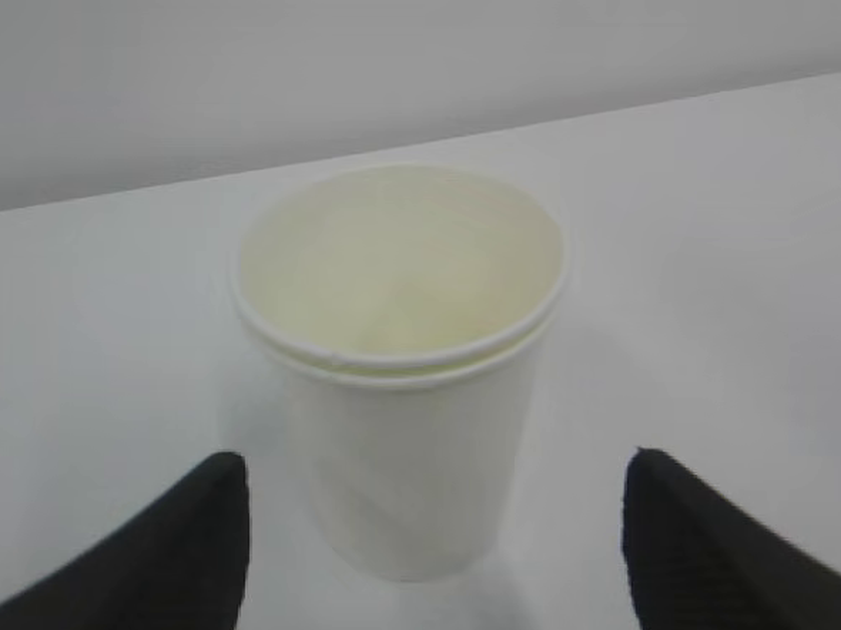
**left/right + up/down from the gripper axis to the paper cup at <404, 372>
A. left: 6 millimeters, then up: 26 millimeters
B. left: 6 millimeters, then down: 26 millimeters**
A

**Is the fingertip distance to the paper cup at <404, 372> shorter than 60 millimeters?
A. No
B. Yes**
B

